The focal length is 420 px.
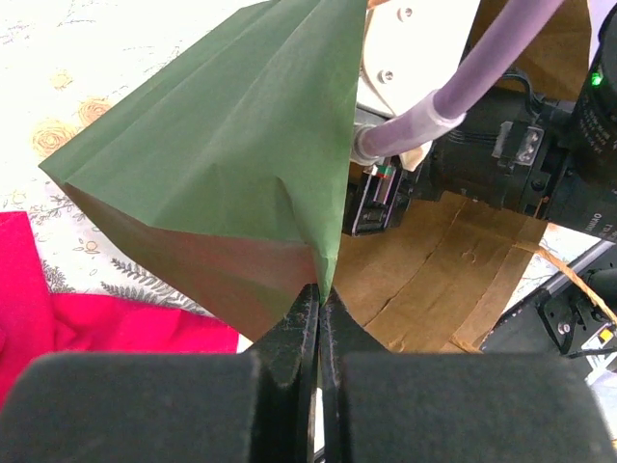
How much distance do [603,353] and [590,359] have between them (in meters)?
0.023

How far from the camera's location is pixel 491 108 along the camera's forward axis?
0.611 feet

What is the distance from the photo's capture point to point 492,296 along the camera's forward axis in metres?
0.244

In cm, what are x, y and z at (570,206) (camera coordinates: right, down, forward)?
(11.7, -1.1, 17.8)

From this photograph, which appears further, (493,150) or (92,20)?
(92,20)

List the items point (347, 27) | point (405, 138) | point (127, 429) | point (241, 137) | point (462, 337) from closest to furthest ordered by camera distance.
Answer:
point (127, 429) → point (405, 138) → point (347, 27) → point (241, 137) → point (462, 337)

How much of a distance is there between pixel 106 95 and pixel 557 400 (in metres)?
0.409

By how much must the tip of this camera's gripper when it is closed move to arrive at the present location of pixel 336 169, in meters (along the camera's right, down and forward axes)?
(0.004, -0.039, -0.027)

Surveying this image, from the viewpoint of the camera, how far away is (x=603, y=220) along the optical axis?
0.173 meters

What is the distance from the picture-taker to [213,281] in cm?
17.8

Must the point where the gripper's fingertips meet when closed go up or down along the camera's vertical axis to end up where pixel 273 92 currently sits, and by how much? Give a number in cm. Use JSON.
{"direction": "up", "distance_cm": 6.8}

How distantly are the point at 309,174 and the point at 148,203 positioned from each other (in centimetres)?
7.8

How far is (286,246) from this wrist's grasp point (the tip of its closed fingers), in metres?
0.027

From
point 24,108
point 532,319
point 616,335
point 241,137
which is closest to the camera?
point 241,137

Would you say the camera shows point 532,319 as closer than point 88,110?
No

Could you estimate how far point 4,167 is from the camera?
1.073ft

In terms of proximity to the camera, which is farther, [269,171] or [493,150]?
[493,150]

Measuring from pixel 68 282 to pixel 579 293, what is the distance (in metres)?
0.558

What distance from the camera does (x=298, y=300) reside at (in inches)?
4.88

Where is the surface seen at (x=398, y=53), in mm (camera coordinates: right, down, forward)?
(29, -58, 133)

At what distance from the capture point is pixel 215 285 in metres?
0.180

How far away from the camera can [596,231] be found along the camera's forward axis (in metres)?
0.179

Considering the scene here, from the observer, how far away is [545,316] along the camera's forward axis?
18.84 inches

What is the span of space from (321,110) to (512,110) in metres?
0.107

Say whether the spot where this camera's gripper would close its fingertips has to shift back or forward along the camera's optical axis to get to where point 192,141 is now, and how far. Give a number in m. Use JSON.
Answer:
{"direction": "forward", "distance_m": 0.024}

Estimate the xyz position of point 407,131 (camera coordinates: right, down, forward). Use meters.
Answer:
(0.024, -0.024, 0.100)
